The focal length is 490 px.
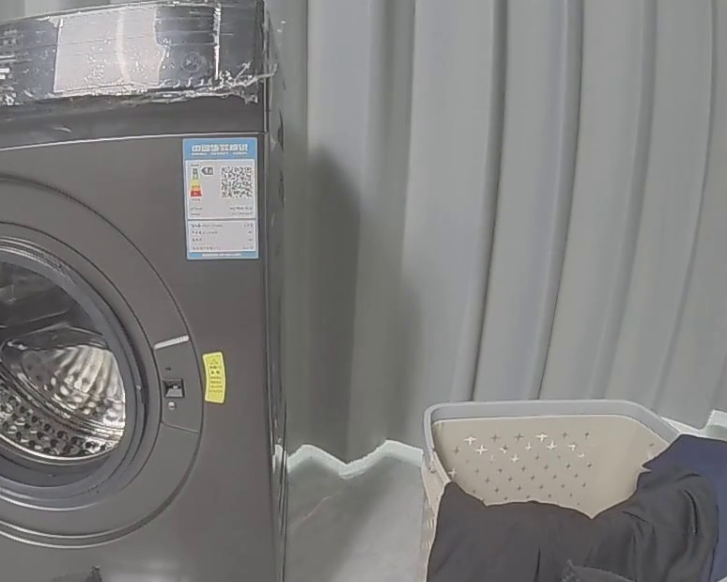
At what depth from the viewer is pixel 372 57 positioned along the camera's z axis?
0.90 meters

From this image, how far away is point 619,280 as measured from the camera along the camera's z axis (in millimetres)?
1108

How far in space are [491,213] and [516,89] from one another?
0.28m

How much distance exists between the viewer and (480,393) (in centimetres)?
118.7

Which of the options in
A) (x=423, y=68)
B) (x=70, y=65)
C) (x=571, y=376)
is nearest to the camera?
(x=70, y=65)

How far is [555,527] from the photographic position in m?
0.47

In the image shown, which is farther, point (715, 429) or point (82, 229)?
point (715, 429)

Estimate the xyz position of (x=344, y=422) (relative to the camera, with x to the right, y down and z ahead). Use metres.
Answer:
(-0.042, 0.302, 1.098)

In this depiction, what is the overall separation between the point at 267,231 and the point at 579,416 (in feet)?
1.90

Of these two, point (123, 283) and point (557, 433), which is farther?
point (557, 433)

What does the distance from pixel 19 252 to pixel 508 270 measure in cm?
95.5

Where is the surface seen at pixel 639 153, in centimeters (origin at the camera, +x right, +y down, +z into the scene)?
(63.3, -32.0, 103.8)

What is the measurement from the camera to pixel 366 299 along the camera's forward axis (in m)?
1.03

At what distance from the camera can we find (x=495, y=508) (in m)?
0.48

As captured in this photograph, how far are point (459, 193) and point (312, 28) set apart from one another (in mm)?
454

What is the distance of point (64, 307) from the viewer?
724mm

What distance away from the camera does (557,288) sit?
1126mm

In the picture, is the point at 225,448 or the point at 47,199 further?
the point at 225,448

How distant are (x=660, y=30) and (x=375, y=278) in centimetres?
92.0

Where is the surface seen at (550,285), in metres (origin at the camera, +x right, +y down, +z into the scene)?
(0.425, -0.016, 1.084)

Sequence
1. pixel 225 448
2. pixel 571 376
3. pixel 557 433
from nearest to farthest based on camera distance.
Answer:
pixel 225 448, pixel 557 433, pixel 571 376

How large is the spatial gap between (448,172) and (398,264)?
226mm

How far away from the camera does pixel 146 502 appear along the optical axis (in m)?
0.51
